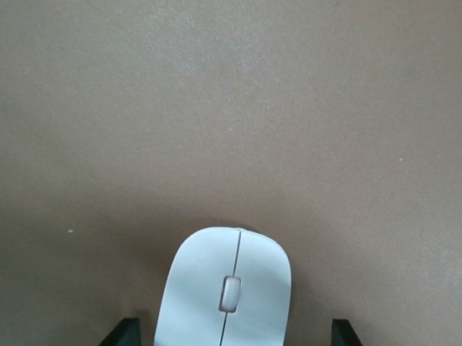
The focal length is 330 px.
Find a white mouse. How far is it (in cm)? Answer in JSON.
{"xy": [223, 311], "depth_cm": 15.2}
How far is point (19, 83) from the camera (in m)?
0.143
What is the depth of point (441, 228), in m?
0.172
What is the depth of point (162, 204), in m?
0.157
